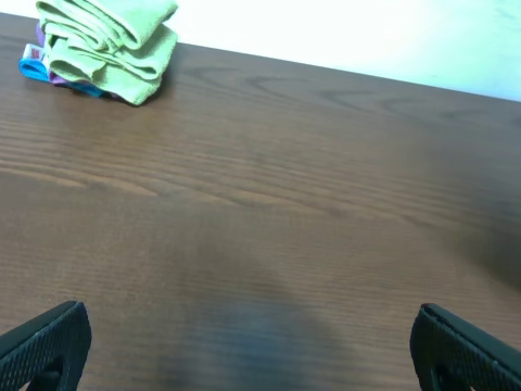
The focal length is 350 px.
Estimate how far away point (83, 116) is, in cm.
38.1
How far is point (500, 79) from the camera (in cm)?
63.4
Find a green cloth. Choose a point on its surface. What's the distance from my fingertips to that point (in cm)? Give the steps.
Where the fingertips would meet: pixel (244, 321), depth ≈ 9.5 cm
Green cloth: pixel (111, 41), depth ≈ 36.3 cm
Ahead = object depth - fingertip depth = 36.3 - 9.5 = 26.8 cm
Right of the fingertips ≈ -14.1 cm
Down from the fingertips ≈ -19.3 cm
Distance = √(ahead² + right² + down²) = √(26.8² + (-14.1)² + (-19.3)²) = 35.9 cm
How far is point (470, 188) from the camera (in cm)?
41.6
